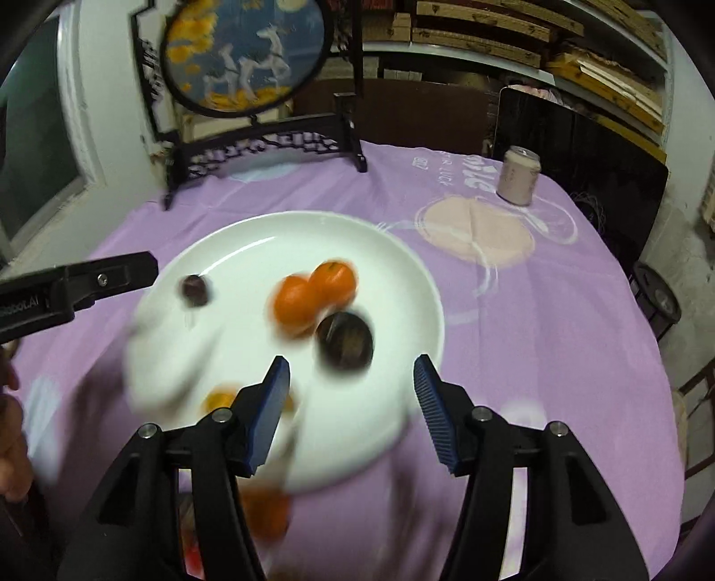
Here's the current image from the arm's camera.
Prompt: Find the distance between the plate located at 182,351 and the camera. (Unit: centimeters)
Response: 19.7 cm

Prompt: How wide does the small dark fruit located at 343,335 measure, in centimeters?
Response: 3.5 cm

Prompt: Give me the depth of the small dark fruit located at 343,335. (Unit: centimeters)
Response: 17.5 cm

